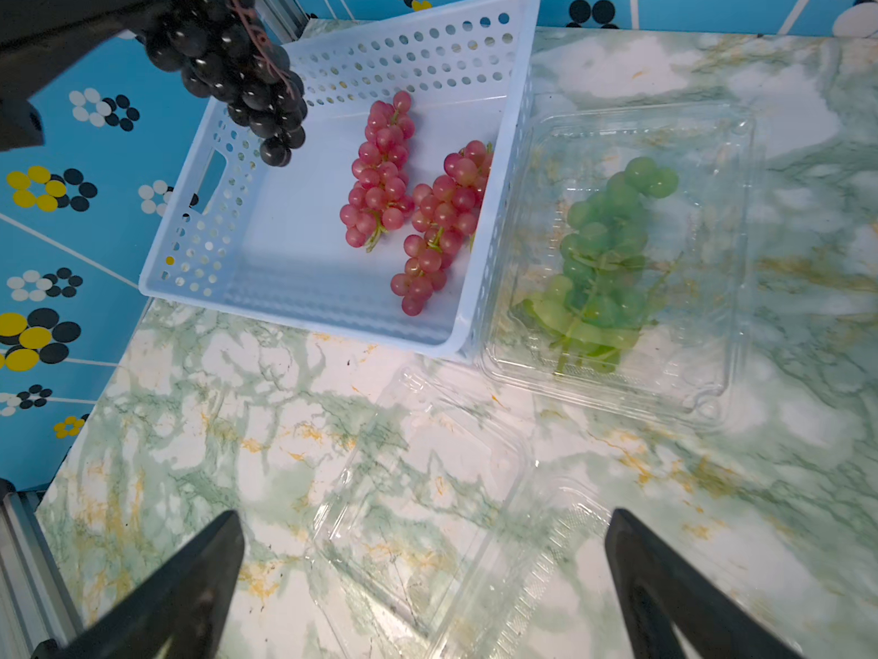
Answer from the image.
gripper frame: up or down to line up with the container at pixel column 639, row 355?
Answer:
down
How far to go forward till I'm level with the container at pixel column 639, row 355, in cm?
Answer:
14.9 cm
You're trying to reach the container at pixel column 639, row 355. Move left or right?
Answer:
right
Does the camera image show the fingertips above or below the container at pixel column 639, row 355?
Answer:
below
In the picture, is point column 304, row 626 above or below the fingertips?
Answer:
below
